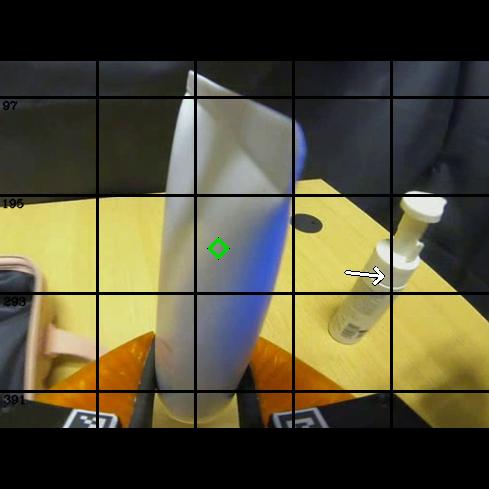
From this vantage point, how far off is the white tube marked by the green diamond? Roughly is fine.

75 millimetres

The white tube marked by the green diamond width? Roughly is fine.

35 millimetres

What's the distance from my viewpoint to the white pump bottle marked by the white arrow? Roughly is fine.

207 millimetres

